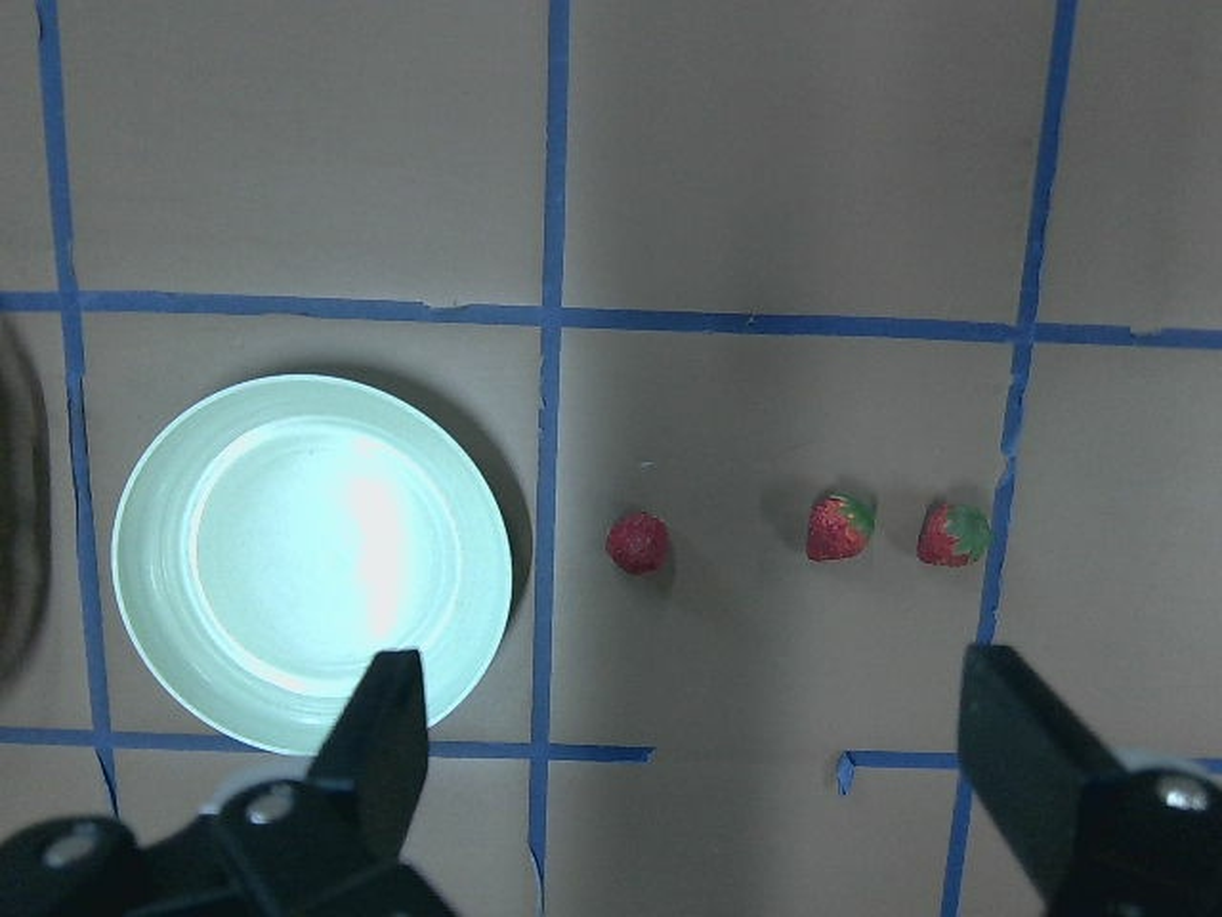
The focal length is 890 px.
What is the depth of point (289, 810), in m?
0.10
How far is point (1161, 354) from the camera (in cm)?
45.0
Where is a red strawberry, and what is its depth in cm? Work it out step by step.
Pixel: (837, 530)
Edge pixels: (808, 527), (873, 527)
Size in the image = 873 - 808 = 65 px
Real size ≈ 3.1 cm
Depth = focal length × real size / size in the image = 890 × 3.1 / 65 = 42.4 cm
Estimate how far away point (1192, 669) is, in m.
0.48
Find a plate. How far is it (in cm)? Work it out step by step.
Pixel: (308, 526)
Edge pixels: (119, 606), (499, 514)
Size in the image = √((499 - 119)² + (606 - 514)²) = 391 px
Real size ≈ 19.3 cm
Depth = focal length × real size / size in the image = 890 × 19.3 / 391 = 43.9 cm
